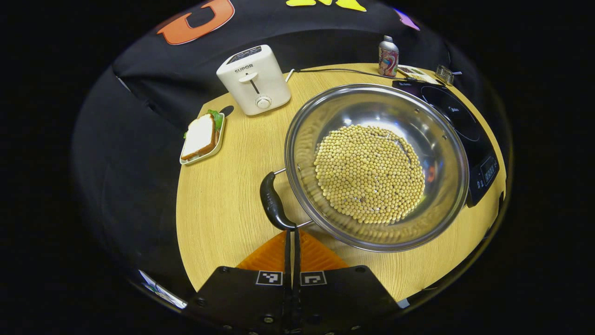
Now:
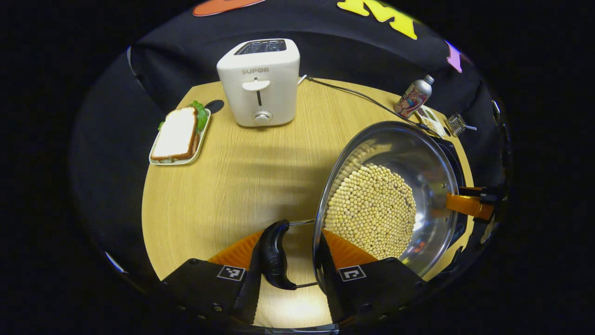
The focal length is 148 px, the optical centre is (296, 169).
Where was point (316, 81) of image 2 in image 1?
[303, 71]
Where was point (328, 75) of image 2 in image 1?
[313, 64]
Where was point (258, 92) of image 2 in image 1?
[252, 82]
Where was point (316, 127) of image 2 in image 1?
hidden
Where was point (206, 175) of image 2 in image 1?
[228, 158]
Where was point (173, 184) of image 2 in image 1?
[201, 174]
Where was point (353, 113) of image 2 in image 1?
[341, 84]
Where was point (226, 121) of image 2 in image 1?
[238, 117]
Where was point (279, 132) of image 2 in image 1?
[282, 112]
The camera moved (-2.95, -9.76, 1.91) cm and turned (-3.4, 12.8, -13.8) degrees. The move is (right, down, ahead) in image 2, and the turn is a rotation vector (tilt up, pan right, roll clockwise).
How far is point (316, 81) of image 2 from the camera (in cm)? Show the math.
Match in image 1: (303, 71)
Lens distortion: too large to triangulate
Estimated depth ≈ 35.8 cm
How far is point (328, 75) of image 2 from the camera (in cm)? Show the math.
Match in image 1: (313, 64)
Lens distortion: too large to triangulate
Estimated depth ≈ 36.0 cm
